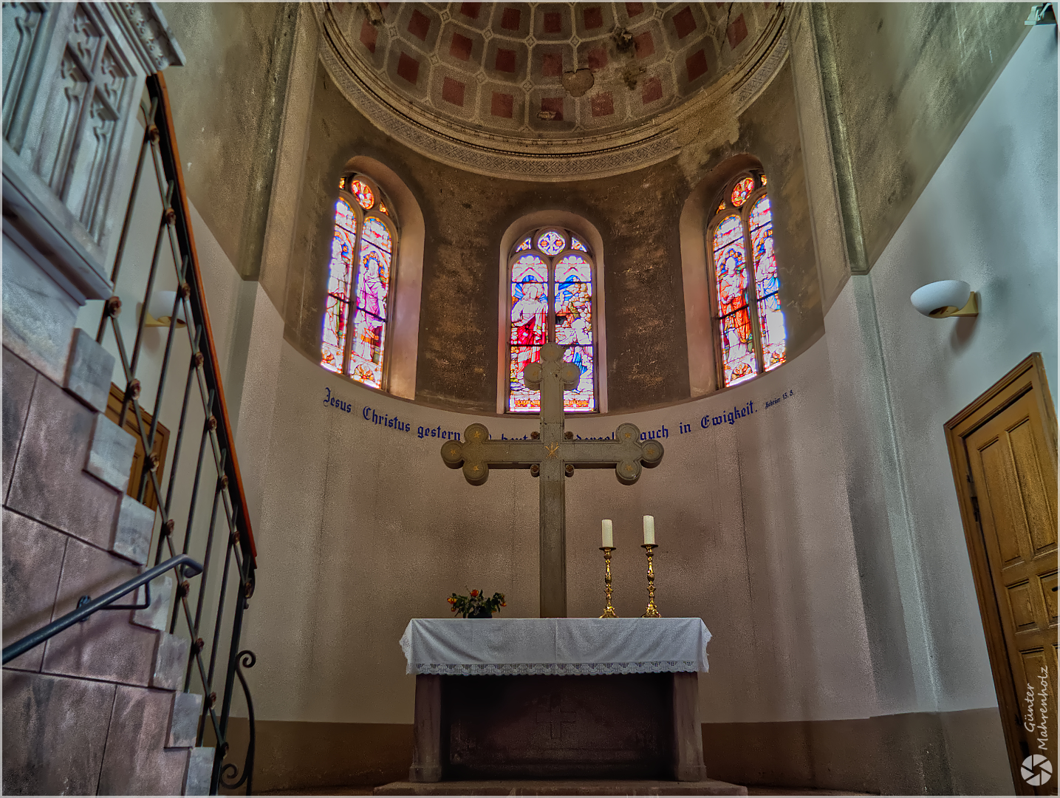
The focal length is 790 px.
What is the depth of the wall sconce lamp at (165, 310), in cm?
521.1
